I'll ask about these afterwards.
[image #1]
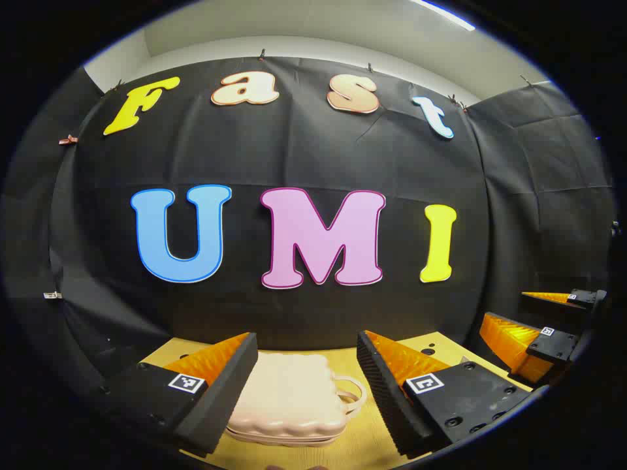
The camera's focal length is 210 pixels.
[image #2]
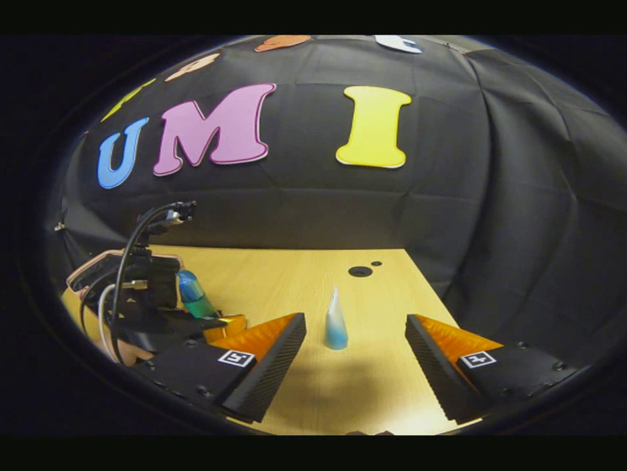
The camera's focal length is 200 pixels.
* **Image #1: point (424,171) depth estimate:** 614 mm
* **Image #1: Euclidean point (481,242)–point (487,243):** 40 mm
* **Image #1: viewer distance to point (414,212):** 609 mm
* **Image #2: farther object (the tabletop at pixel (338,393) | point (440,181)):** point (440,181)
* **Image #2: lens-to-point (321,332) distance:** 233 mm
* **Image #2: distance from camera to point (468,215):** 457 mm
